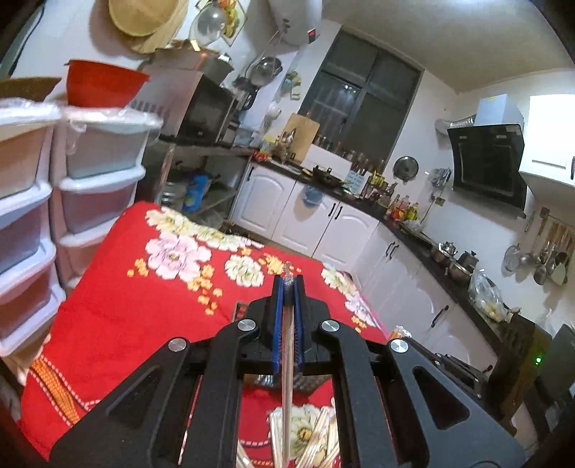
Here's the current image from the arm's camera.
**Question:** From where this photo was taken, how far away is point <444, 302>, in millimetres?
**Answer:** 796 mm.

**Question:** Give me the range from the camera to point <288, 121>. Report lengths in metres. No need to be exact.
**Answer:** 2.12 m.

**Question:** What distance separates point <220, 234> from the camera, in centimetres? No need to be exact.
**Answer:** 66 cm.

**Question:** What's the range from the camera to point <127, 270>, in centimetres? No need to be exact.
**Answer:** 37 cm.

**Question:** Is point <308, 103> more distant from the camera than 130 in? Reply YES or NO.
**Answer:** NO.

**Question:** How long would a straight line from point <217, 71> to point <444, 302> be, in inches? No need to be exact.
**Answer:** 54 in.

